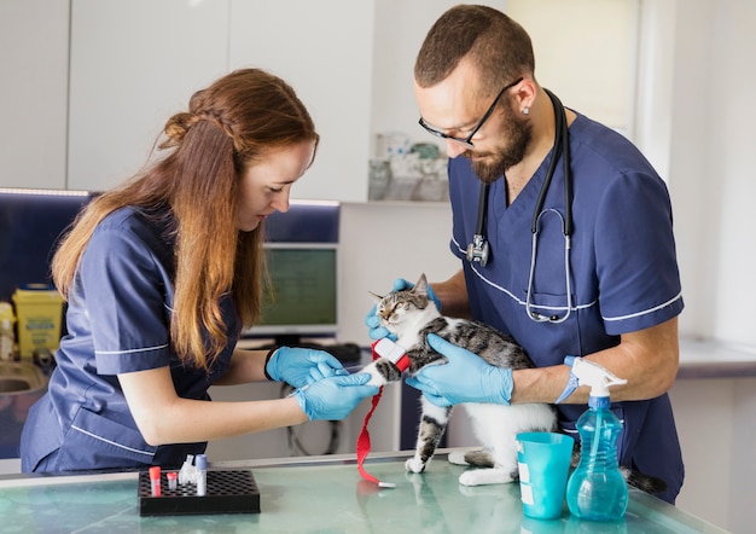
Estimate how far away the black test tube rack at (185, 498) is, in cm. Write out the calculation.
Edge pixels: (138, 495), (259, 492)
True size ≈ 18.9 cm
Apparent size = √((259 − 138)² + (495 − 492)²) = 121 px
Focal length ≈ 910 px
Depth = focal length × true size / apparent size = 910 × 18.9 / 121 = 142.1 cm
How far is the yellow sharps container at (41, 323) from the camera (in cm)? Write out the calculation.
Edge pixels: (29, 289), (29, 359)
True size ≈ 24.9 cm
Apparent size = 359 − 289 = 70 px
Depth = focal length × true size / apparent size = 910 × 24.9 / 70 = 323.7 cm
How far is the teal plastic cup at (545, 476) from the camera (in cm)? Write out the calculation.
Edge pixels: (544, 432), (544, 519)
True size ≈ 14.0 cm
Apparent size = 519 − 432 = 87 px
Depth = focal length × true size / apparent size = 910 × 14.0 / 87 = 146.4 cm
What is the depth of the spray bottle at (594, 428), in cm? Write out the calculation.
Edge pixels: (597, 364), (597, 521)
True size ≈ 24.9 cm
Apparent size = 521 − 364 = 157 px
Depth = focal length × true size / apparent size = 910 × 24.9 / 157 = 144.3 cm
